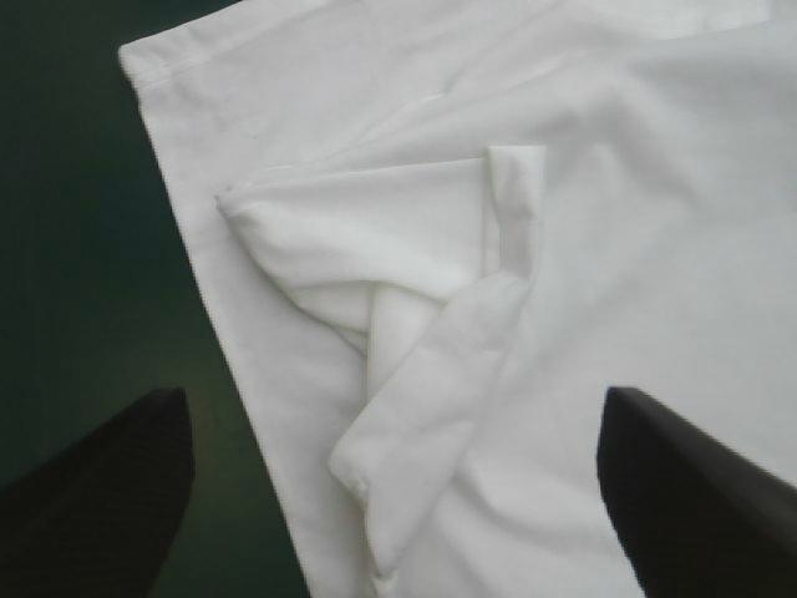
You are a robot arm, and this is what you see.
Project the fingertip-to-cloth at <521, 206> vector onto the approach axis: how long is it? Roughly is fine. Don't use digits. seven inches
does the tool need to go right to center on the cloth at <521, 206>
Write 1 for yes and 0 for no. 1
